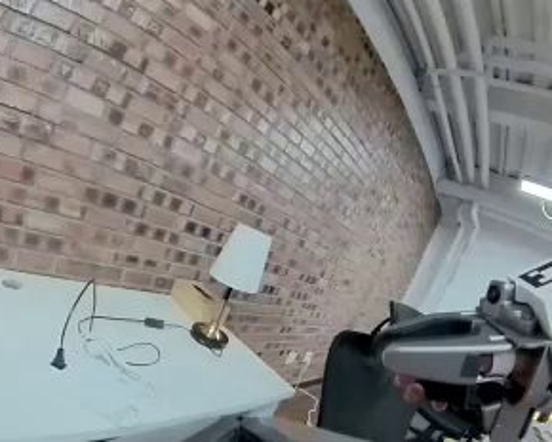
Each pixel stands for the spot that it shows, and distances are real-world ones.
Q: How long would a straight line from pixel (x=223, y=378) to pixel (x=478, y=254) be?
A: 351.8 cm
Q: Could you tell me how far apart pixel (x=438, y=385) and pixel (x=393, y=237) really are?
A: 256.9 cm
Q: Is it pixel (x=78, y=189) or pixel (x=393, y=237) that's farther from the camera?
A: pixel (x=393, y=237)
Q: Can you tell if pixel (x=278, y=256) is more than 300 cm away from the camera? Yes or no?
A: no
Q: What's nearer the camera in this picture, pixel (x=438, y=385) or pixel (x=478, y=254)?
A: pixel (x=438, y=385)
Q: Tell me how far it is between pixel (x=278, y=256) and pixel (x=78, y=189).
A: 99.7 cm
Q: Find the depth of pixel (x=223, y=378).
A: 64.5 cm
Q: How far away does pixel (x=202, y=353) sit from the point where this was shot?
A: 72.6 cm
